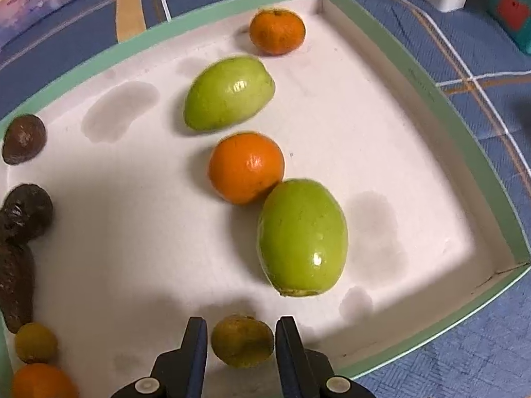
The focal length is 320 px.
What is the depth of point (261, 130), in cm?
16.9
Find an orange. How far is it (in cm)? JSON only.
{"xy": [41, 386], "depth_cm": 12.5}
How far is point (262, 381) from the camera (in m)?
0.139
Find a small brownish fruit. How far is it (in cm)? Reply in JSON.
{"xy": [36, 343], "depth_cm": 14.1}
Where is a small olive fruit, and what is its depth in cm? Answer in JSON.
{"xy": [242, 341], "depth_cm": 11.8}
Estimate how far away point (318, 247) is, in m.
0.115
